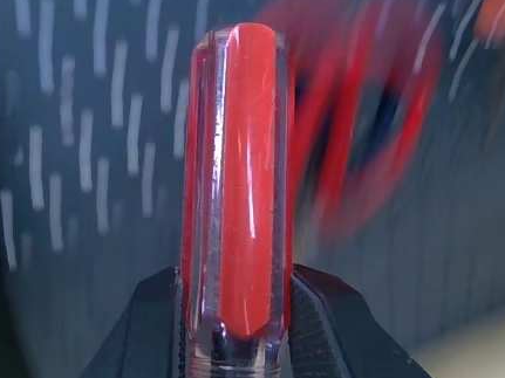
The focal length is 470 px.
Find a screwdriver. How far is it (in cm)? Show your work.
Position in the image: (234, 231)
Opposite edges: (180, 269), (289, 270)
Apparent size = √((289 - 180)² + (270 - 269)²) = 109 px
Physical size ≈ 2.2 cm
Distance from the camera = focal length × physical size / apparent size = 470 × 2.2 / 109 = 9.5 cm
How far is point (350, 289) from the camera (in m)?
0.084
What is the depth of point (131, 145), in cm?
20.7
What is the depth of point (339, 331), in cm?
7.2
